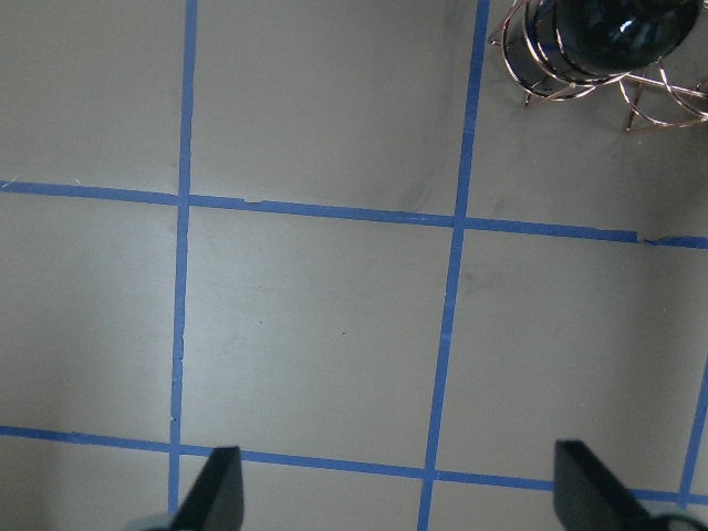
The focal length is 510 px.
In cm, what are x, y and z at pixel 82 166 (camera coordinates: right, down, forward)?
(-24.7, -8.5, 45.3)

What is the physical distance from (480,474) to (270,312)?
0.815 feet

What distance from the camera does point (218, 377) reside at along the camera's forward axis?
0.48 m

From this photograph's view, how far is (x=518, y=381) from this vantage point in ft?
1.52

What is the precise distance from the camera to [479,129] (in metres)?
0.43

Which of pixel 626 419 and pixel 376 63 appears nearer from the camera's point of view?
pixel 376 63

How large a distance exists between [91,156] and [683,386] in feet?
1.86

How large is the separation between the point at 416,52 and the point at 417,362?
0.27 meters

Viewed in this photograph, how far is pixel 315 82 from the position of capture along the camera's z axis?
432 millimetres

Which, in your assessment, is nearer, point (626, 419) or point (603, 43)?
point (603, 43)

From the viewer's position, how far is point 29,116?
1.471ft

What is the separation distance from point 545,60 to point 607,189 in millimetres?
162

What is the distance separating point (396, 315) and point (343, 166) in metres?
0.14

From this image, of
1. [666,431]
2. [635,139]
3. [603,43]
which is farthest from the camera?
[666,431]

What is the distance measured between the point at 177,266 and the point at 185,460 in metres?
0.19

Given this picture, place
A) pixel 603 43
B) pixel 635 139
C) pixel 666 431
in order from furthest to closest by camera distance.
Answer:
pixel 666 431 → pixel 635 139 → pixel 603 43

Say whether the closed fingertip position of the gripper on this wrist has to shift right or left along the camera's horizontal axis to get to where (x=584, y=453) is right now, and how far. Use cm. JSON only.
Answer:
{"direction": "right", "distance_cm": 4.8}

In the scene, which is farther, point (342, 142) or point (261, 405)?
point (261, 405)

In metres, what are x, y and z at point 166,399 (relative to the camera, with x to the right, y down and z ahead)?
(-0.183, 0.130, 0.483)

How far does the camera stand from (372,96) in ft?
1.42

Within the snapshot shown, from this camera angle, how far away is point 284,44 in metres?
0.43

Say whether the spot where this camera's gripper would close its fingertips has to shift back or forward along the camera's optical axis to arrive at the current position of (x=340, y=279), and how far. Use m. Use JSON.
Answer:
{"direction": "forward", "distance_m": 0.298}

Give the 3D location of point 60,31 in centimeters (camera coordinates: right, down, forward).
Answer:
(-25.8, -19.8, 43.6)

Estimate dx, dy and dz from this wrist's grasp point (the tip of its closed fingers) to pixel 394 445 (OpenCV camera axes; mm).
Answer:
(21, 112, 320)

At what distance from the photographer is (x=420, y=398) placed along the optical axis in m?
0.47

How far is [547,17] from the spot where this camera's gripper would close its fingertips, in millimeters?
261

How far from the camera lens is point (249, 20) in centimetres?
42.7
